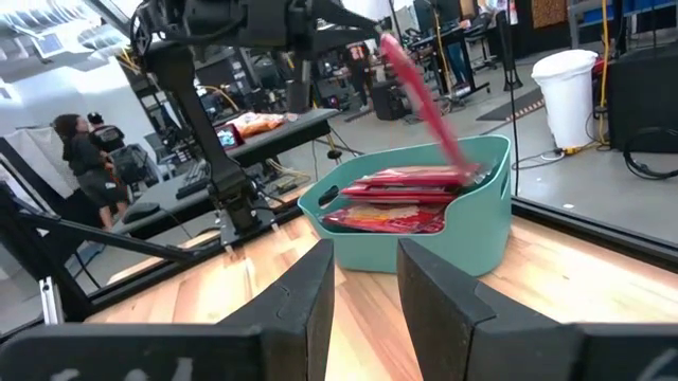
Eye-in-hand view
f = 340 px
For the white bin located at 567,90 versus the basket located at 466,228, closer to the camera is the basket.
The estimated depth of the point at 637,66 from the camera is 73 in.
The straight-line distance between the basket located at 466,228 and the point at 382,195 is 6 in.
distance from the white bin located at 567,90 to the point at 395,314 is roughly 95 in
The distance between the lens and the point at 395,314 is 15 in.
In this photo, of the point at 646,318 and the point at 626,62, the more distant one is the point at 626,62.
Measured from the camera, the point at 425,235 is 15 in away.
